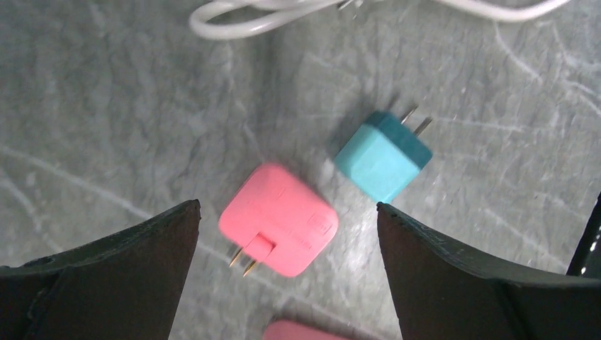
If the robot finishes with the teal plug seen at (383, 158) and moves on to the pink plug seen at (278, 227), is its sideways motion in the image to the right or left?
left

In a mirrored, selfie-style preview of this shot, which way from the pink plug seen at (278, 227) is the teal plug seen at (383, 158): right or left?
left

